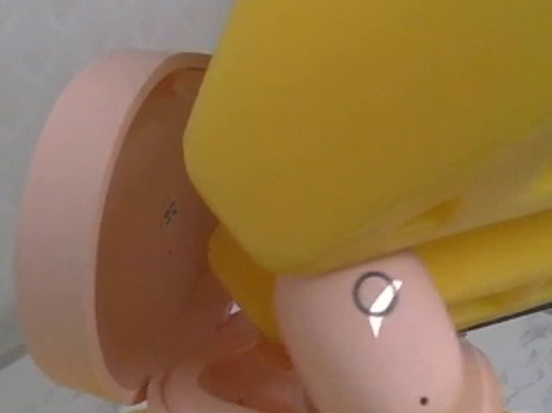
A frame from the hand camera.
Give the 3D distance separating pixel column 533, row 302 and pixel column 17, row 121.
53.6 centimeters
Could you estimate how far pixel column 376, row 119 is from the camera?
4.9 centimeters
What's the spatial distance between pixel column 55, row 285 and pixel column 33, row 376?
54.8 centimeters
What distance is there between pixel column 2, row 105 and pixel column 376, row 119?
54.6 centimeters
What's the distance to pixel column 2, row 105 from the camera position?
54.7 centimeters
